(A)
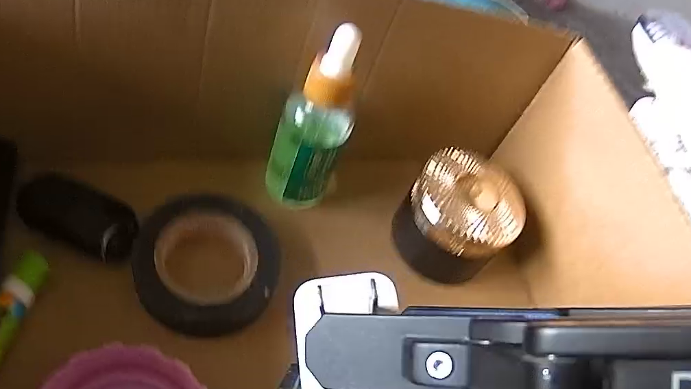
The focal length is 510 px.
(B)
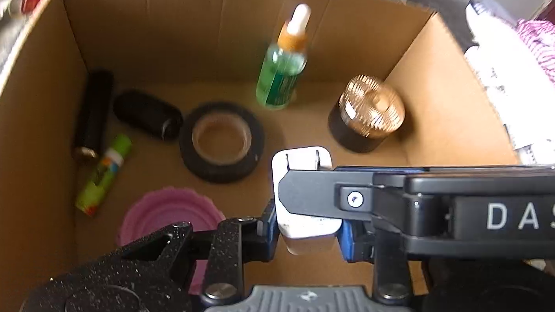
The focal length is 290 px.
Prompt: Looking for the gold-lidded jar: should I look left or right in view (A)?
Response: right

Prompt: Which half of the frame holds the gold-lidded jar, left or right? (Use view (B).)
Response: right

